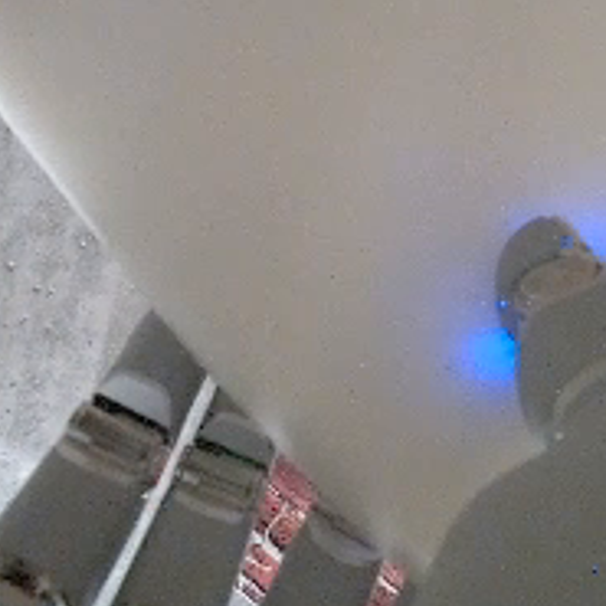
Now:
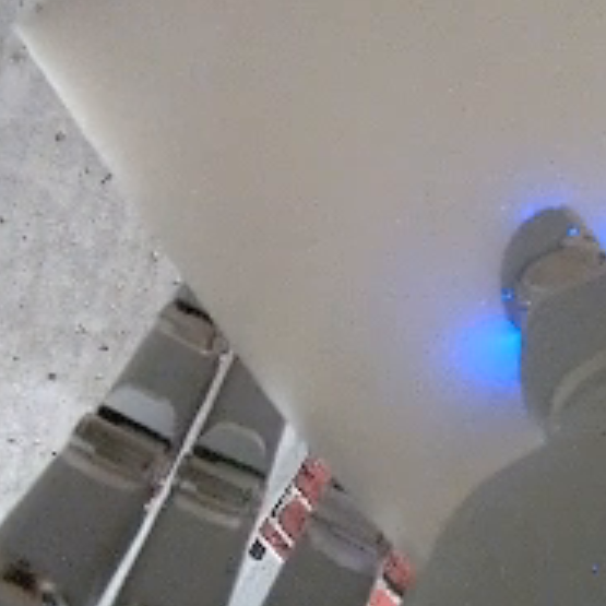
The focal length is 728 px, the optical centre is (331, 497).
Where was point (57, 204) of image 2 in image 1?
out of view
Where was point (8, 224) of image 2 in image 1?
out of view
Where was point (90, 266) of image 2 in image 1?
out of view
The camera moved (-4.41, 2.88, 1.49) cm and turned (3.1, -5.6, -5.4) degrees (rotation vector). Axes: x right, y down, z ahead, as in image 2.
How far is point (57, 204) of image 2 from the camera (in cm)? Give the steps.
Same point in image 1: out of view, so can't triangulate
Depth by eye ≈ 58.9 cm
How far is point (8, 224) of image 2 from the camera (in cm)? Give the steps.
Same point in image 1: out of view, so can't triangulate
Depth by eye ≈ 57.1 cm
